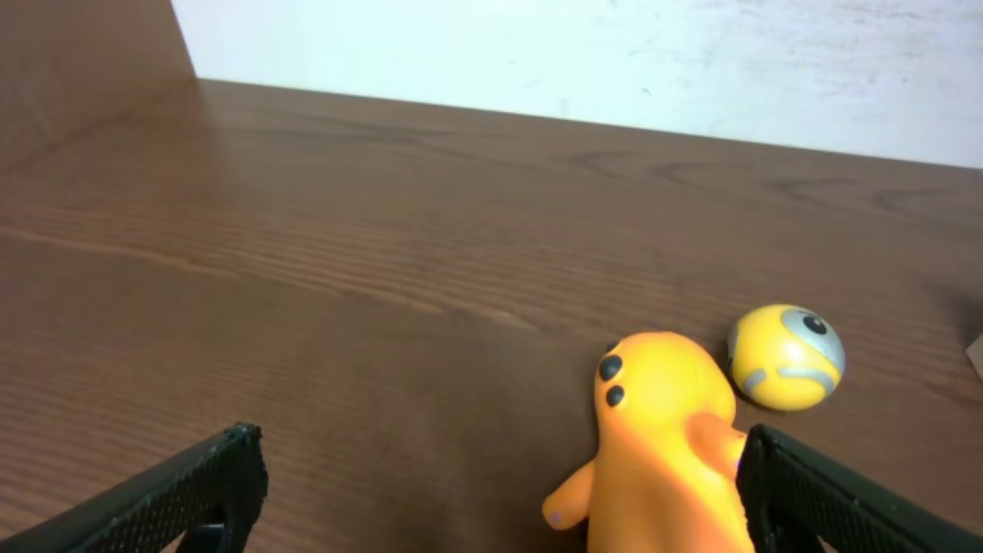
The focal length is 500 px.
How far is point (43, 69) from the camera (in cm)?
49.4
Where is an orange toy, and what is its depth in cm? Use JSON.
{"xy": [653, 490], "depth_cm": 18.8}
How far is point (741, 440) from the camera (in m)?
0.184
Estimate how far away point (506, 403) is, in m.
0.284
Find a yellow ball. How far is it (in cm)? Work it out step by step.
Location: (784, 343)
Edge pixels: (786, 304), (786, 409)
Size in pixels = 409 - 304 = 105 px
Actual size ~ 5.6 cm
Depth = focal length * actual size / size in pixels = 500 * 5.6 / 105 = 26.7 cm
